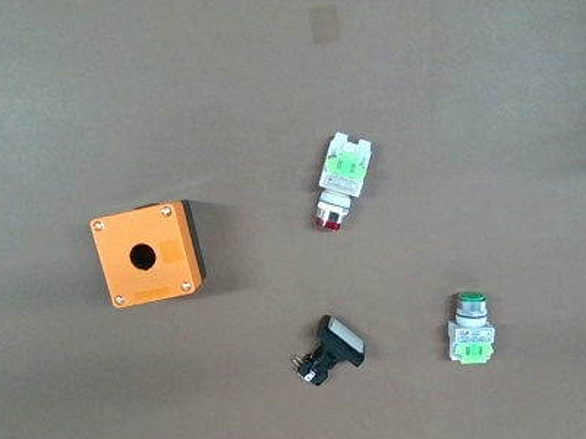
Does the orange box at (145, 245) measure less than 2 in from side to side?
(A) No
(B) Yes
A
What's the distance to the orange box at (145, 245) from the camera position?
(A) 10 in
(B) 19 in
B
